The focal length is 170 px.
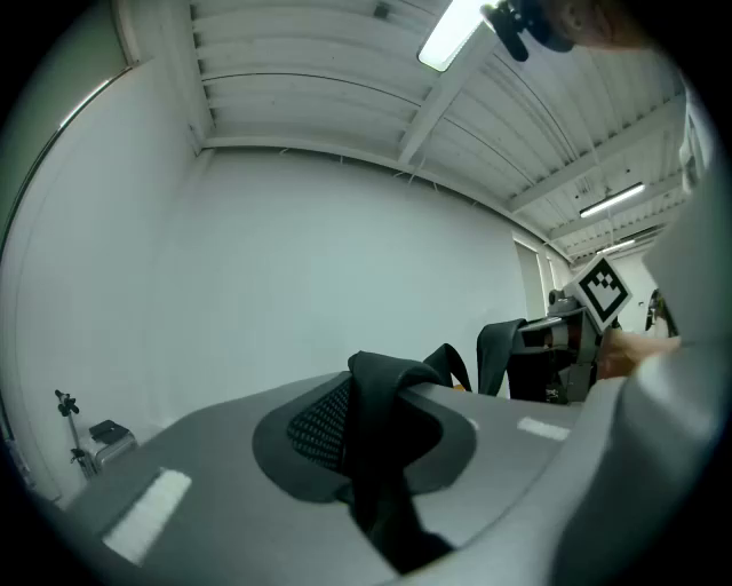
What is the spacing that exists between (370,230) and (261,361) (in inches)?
50.13

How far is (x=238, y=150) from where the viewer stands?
46.21 inches

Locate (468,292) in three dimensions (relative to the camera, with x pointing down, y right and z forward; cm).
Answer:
(1.2, 105.4, 161.4)

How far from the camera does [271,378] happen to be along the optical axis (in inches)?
38.53

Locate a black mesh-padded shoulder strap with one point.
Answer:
(382, 400)

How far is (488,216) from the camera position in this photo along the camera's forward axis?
2.046 meters

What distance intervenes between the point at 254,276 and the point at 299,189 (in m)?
0.817

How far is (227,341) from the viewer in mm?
931

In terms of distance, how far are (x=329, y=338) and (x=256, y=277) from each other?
2.160 feet

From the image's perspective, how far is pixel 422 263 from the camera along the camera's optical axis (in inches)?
58.81

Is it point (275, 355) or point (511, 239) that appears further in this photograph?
point (511, 239)

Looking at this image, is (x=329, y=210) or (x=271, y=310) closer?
(x=271, y=310)

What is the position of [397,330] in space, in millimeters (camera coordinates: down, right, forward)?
(302, 249, 1306)

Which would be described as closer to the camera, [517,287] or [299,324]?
[299,324]

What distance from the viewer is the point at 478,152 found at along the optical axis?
1.383m

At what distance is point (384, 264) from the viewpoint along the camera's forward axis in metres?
1.378

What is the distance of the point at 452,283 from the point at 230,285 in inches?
72.76

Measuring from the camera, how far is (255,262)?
1.086 m
